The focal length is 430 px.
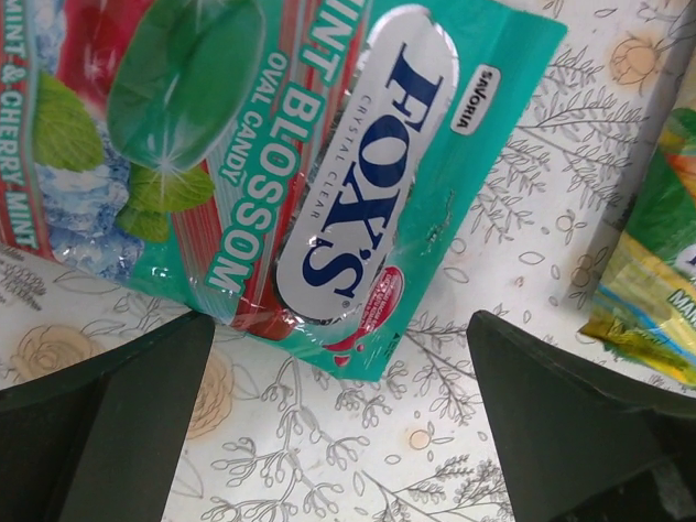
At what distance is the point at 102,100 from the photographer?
0.107m

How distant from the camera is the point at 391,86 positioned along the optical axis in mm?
122

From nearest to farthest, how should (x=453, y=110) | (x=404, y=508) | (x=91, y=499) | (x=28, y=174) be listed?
(x=91, y=499) → (x=28, y=174) → (x=453, y=110) → (x=404, y=508)

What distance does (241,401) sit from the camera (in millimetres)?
158

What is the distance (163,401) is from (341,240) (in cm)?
6.6

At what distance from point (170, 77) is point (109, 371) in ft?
0.238

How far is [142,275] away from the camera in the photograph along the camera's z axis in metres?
0.122

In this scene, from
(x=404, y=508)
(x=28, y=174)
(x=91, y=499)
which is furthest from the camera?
(x=404, y=508)

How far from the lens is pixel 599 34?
156 mm

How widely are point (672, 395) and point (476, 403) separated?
10.3 cm

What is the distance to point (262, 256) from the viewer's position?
0.403 feet

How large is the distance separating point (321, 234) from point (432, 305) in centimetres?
6.1

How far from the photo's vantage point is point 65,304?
0.141 meters

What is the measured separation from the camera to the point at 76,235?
11.6 cm

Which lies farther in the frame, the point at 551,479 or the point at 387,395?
the point at 387,395

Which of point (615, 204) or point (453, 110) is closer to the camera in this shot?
point (453, 110)

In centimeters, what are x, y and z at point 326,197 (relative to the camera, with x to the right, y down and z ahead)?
(-0.6, -1.8, 12.4)

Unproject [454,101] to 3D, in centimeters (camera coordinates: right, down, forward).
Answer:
(3.3, -4.9, 13.3)

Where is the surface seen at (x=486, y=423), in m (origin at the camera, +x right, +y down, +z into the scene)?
(0.058, 0.068, 0.178)

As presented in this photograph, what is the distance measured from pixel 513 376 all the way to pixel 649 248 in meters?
0.081

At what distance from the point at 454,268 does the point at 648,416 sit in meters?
0.102

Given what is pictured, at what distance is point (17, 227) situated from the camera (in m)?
0.115
